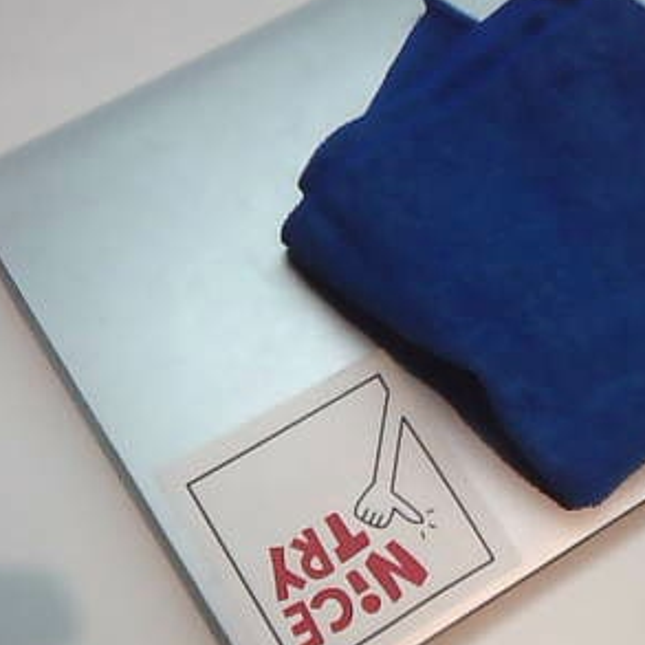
Taking horizontal pixel position as a number rising toward the right, does the blue rag located at (569, 227) score lower than the sticker located at (333, 511)?
No.
Putting the blue rag located at (569, 227) into the spot the sticker located at (333, 511) currently occupies means moving it which way in the image, right or left?
Left.
